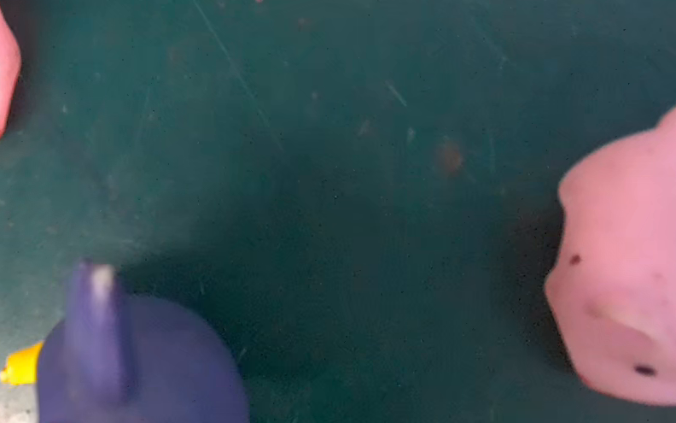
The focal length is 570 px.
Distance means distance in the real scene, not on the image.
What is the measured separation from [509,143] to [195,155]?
0.07m

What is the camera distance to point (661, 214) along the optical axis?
11.6cm

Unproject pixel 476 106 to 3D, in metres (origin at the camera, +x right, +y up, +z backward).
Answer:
(0.028, 0.021, -0.137)

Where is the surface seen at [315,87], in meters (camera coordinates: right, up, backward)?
(-0.006, 0.026, -0.133)

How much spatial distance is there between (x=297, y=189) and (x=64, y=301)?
59mm

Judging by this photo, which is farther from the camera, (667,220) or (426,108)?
(426,108)

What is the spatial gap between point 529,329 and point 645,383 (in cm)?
2.4

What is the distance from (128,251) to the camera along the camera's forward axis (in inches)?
4.94

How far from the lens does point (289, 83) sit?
0.434ft

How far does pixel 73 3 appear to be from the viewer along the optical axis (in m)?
0.13

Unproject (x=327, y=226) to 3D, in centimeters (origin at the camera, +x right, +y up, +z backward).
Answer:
(-0.3, -0.3, -13.2)

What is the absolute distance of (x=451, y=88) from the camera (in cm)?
13.7

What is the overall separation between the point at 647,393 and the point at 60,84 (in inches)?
5.17

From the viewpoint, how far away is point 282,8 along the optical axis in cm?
13.3

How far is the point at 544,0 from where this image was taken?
0.14 m

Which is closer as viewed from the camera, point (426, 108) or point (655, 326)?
point (655, 326)

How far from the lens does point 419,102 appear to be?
5.35 inches

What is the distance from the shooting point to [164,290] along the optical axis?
12.6 cm

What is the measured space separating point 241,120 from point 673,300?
8.5 centimetres

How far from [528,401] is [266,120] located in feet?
0.26
